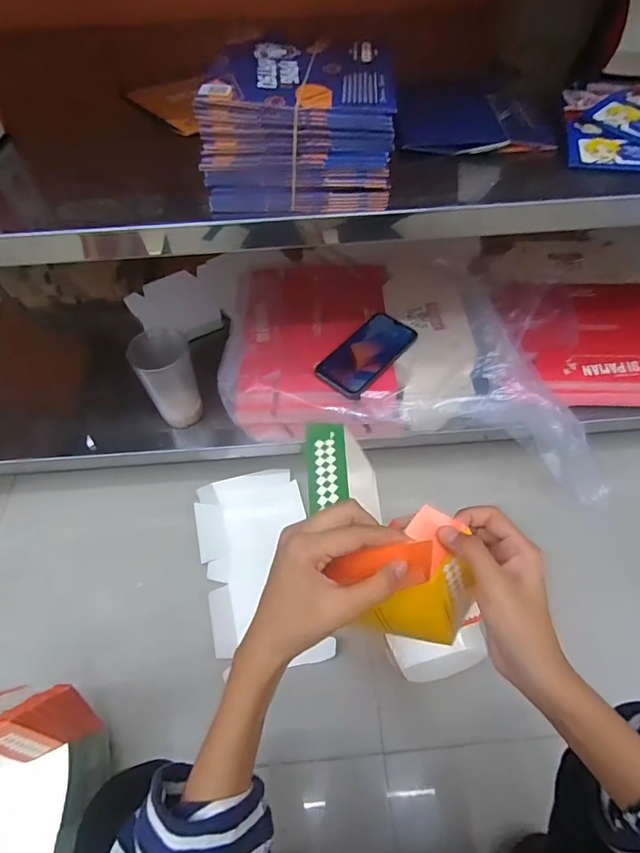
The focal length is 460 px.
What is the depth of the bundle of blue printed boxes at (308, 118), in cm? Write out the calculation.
Edges: (195, 111), (396, 111)
True size ~ 19.0 cm
Apparent size = 396 - 195 = 201 px
Depth = focal length * true size / apparent size = 460 * 19.0 / 201 = 43.5 cm
